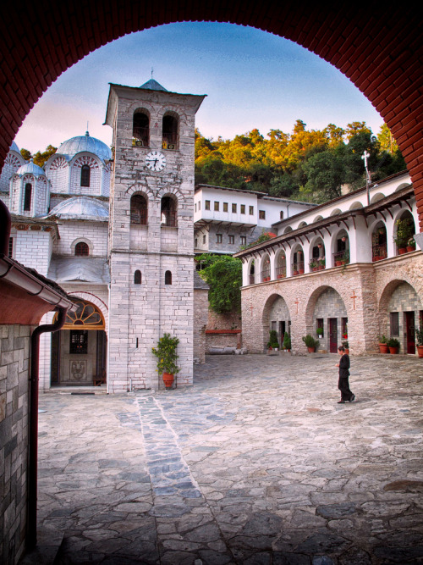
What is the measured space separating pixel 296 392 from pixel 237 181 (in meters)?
38.8

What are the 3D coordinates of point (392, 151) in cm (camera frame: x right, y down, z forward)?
(1744, -1266, 4256)

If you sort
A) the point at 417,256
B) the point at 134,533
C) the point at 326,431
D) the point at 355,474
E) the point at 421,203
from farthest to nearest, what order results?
the point at 417,256
the point at 326,431
the point at 355,474
the point at 134,533
the point at 421,203

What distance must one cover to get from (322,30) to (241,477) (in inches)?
234

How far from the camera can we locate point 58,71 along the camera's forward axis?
390 cm

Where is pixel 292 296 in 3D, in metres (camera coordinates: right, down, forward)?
(5.20, 0.87, 28.34)

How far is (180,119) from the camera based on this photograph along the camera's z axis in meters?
18.2

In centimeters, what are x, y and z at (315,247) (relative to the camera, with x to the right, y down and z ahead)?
(712, -238, 3030)

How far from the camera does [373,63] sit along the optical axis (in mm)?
4047

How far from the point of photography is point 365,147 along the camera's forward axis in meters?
38.3

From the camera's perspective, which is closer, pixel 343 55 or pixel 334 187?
pixel 343 55

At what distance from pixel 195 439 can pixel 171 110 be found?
13899 millimetres

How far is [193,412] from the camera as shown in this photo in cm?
1195

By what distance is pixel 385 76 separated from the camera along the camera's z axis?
13.3 feet

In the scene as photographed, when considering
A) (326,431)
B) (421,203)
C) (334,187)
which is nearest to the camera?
(421,203)

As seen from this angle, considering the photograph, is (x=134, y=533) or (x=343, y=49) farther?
(x=134, y=533)

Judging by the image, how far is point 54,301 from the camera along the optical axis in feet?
14.3

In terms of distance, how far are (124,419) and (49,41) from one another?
9665 mm

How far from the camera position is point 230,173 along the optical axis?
50.6 m

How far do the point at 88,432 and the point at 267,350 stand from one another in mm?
22704

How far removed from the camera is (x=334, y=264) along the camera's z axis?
24844 millimetres

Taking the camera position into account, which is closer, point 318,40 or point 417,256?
point 318,40

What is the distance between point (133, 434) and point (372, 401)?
6194 mm
